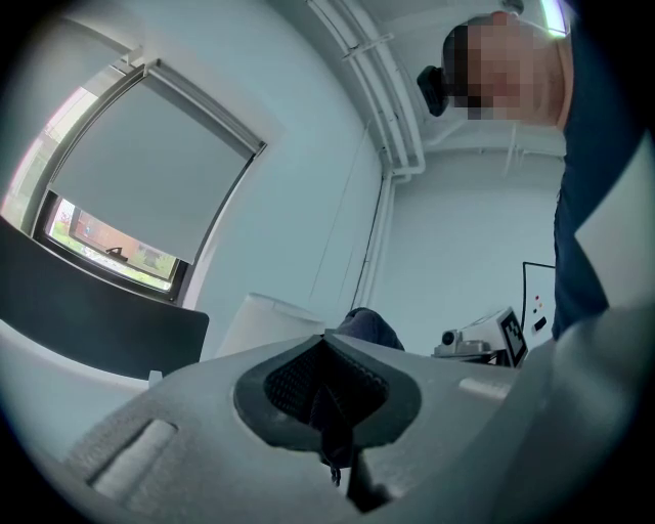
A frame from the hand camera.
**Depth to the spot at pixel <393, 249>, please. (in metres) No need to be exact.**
About 1.48 m from the camera.

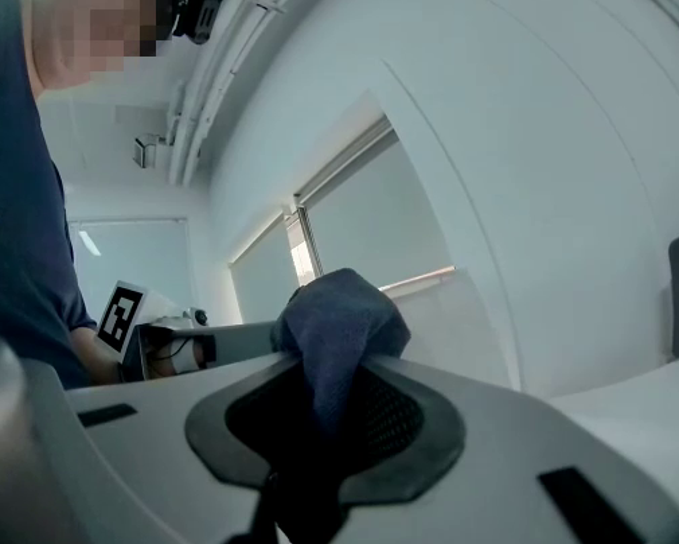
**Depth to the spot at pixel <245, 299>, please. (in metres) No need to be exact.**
About 1.90 m from the camera.

